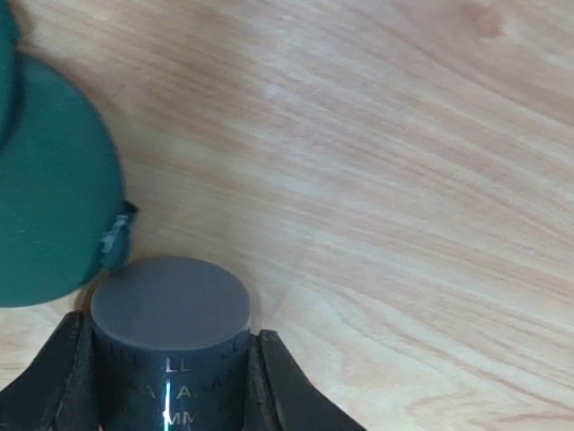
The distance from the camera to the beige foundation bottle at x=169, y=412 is 3.8 inches.
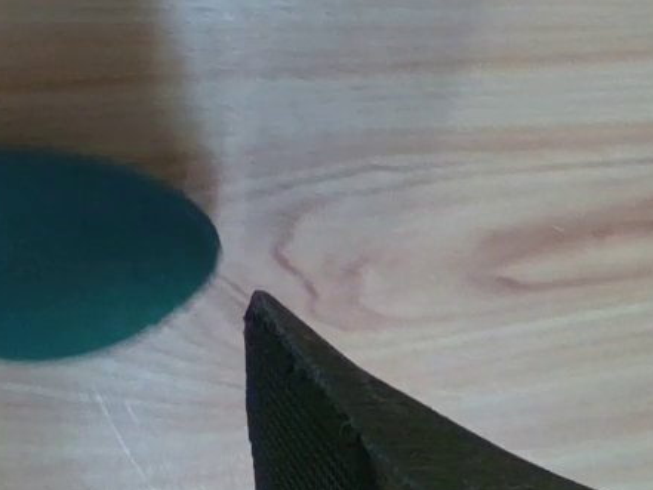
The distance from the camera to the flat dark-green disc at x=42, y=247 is 5.3 inches.
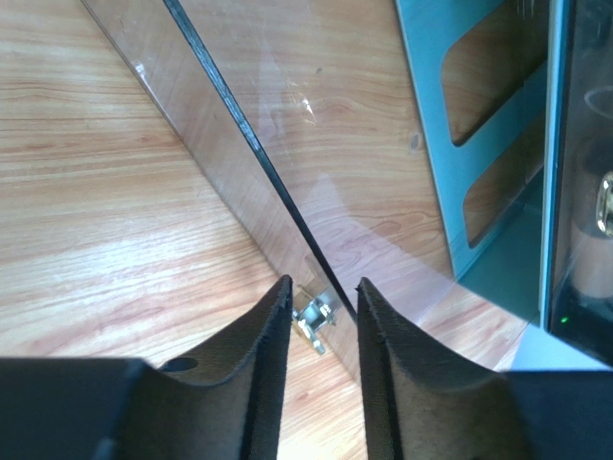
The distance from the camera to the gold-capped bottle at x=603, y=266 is 8.5 inches.
